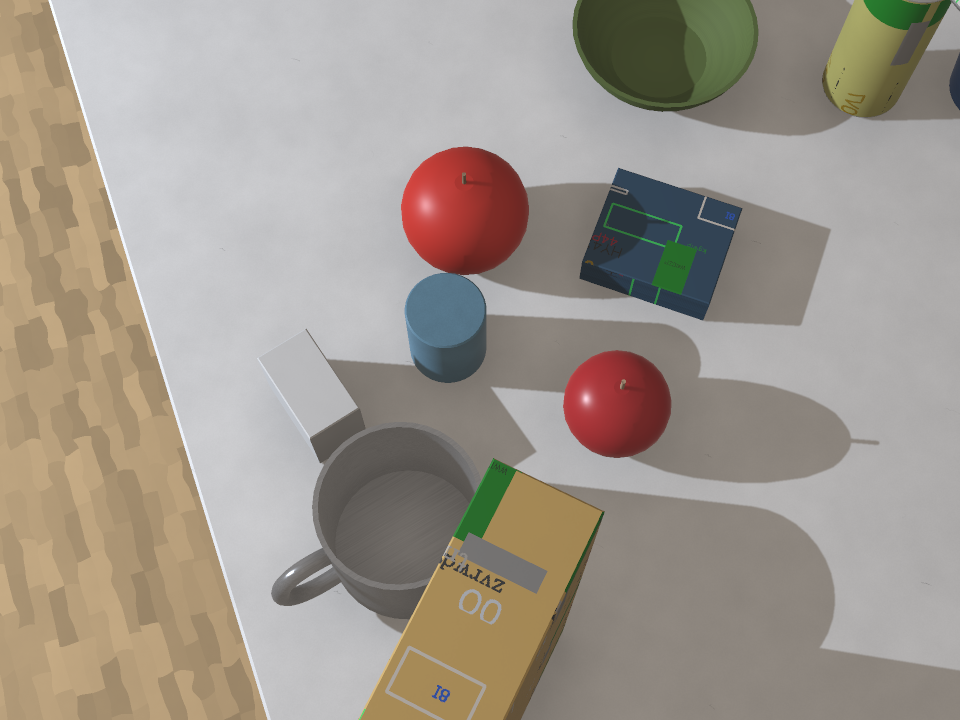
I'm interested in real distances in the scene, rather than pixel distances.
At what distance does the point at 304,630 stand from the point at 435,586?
0.972 ft

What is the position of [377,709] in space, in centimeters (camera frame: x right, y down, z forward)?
(-3.6, 12.4, 46.0)

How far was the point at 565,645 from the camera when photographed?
74.6 cm

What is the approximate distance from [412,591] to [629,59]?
0.410 metres

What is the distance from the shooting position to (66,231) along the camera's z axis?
1.625 m

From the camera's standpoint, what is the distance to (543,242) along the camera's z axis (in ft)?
2.749

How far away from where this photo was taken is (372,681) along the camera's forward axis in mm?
739

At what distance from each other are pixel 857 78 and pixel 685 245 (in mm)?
160

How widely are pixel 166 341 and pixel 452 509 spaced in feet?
0.694

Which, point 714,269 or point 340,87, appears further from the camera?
point 340,87

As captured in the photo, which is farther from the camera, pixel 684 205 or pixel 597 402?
pixel 684 205

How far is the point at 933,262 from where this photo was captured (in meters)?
0.832

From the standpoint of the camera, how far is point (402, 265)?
832mm

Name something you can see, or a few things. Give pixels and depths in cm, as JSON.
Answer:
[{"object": "cylinder", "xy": [446, 327], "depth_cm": 75.1}, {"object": "mug", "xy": [384, 517], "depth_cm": 76.9}]

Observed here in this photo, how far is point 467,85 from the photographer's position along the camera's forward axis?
0.880m

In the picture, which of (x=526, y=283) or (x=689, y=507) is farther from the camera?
(x=526, y=283)

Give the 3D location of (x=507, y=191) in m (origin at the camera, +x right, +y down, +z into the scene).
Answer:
(0.017, -0.101, 0.777)

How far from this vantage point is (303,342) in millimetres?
760
